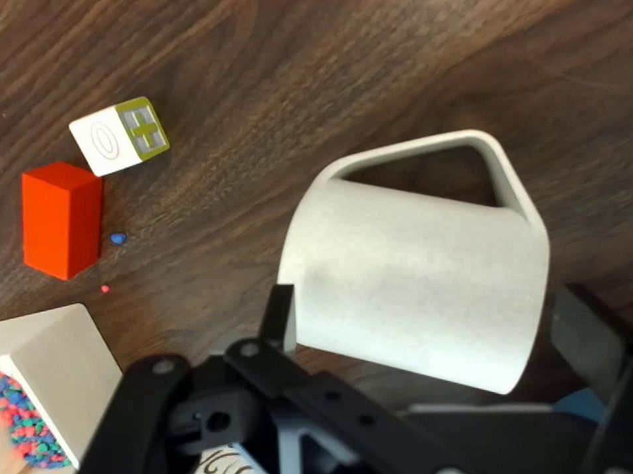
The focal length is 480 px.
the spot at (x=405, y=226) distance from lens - 18.5 cm
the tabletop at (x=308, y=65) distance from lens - 24.3 cm
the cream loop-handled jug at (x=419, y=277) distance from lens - 17.7 cm
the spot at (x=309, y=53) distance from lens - 24.0 cm
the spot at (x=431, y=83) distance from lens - 23.0 cm
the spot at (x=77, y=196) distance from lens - 28.4 cm
